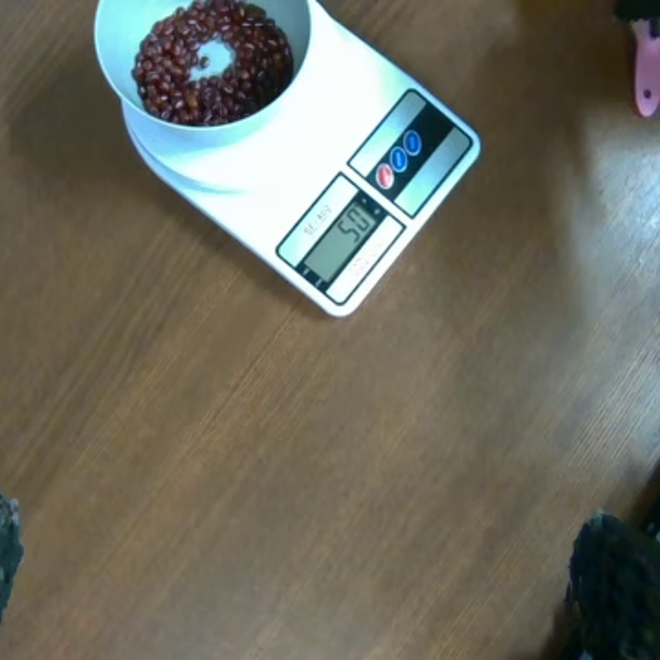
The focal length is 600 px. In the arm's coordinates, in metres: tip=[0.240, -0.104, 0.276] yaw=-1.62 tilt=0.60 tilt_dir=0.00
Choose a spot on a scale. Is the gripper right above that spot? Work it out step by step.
Scale: pixel (323, 176)
Spot straight below the gripper: (317, 447)
Gap right in the picture ≈ 0.004 m
Gap up in the picture ≈ 0.169 m
Picture right, in the arm's axes = (cos(yaw), sin(yaw)) = (cos(-1.62), sin(-1.62)) = (-0.049, -0.999)
Picture up, in the arm's axes = (-sin(yaw), cos(yaw)) = (0.999, -0.049)
Move = gap right × picture right + gap up × picture up = 0.004 × (-0.049, -0.999) + 0.169 × (0.999, -0.049) = (0.169, -0.012) m
New position = tip + move = (0.240, -0.104) + (0.169, -0.012) = (0.409, -0.116) m
Length of the move = √(0.169² + (-0.012)²) = 0.169 m
Lined up (within 0.02 m)? 0.169 ≥ 0.02, so no
